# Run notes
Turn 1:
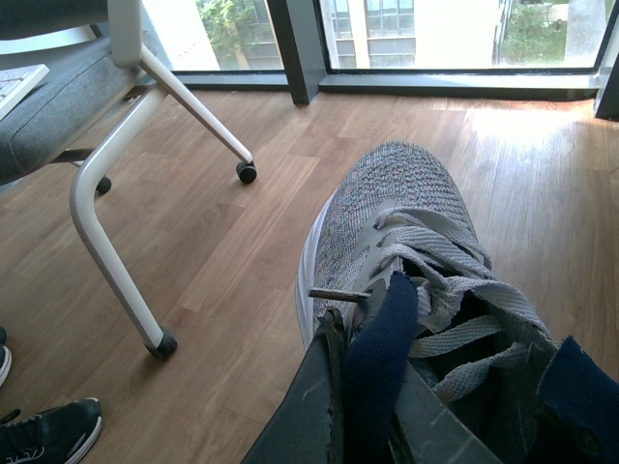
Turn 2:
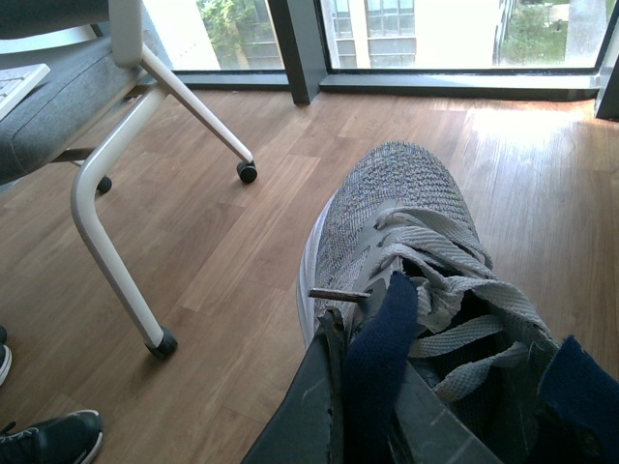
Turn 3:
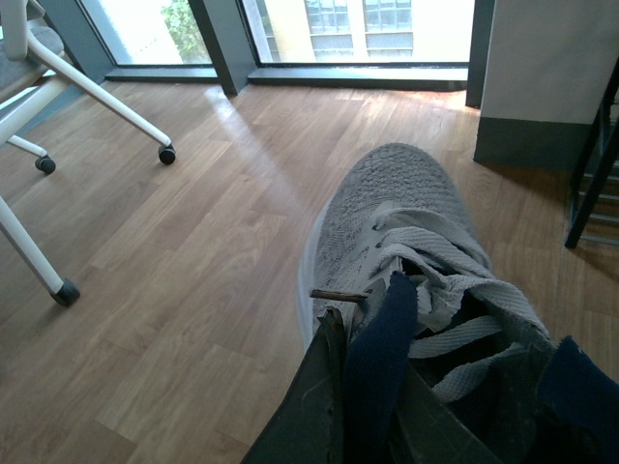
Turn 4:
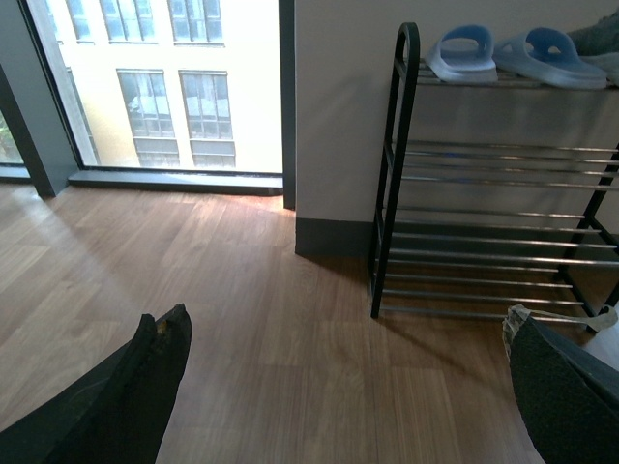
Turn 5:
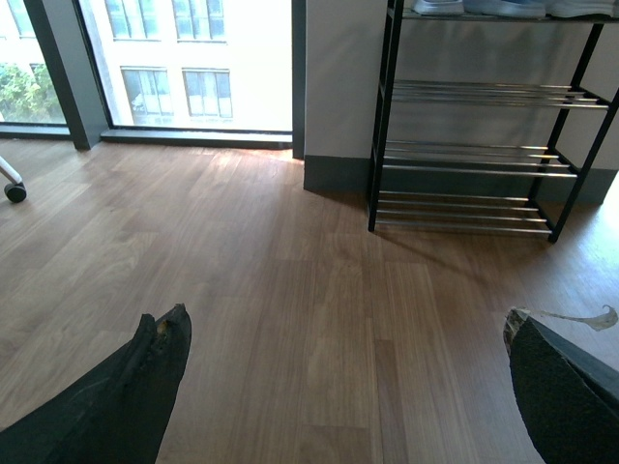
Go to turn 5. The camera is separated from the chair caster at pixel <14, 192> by 1.158 m.
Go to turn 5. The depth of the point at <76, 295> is 0.822 m.
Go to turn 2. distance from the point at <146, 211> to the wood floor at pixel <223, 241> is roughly 0.323 m
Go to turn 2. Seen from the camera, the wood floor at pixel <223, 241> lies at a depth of 0.913 m.
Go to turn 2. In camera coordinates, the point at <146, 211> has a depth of 1.088 m.
